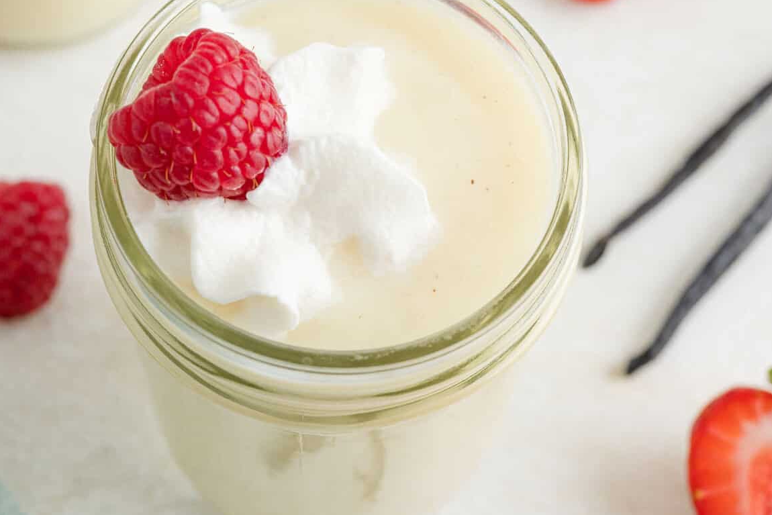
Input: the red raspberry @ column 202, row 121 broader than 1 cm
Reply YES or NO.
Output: YES
